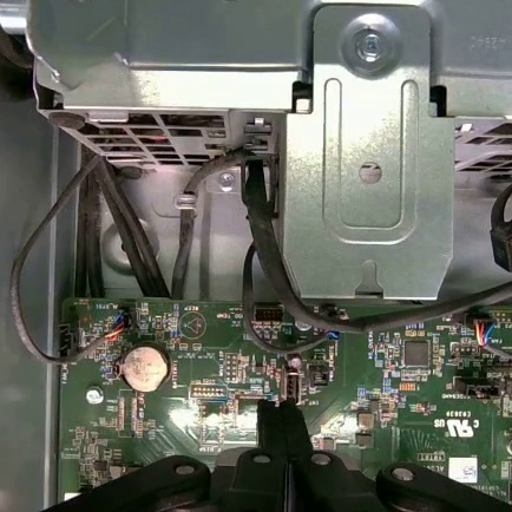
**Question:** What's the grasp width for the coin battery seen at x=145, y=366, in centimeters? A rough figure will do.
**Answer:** 2 centimeters.

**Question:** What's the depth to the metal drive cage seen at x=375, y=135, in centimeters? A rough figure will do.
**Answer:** 13 centimeters.

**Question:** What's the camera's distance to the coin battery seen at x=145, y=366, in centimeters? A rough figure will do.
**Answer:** 21 centimeters.

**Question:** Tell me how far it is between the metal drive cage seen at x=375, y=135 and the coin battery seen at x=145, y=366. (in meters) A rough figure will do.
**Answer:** 0.14 meters.

